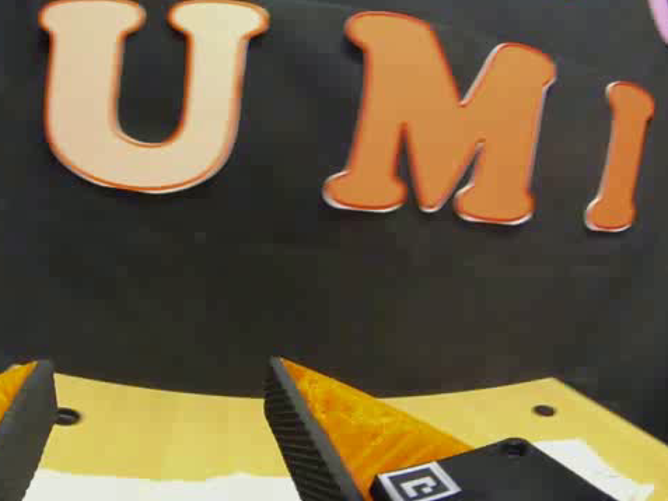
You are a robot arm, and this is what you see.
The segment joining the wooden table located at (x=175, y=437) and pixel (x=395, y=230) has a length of 476 mm.
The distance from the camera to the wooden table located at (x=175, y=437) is 598 mm.
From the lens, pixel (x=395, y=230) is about 676 mm away.
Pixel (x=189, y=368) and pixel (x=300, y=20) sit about 654 mm from each other.
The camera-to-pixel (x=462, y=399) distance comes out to 755 mm.
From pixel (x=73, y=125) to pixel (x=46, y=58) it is 134 mm.
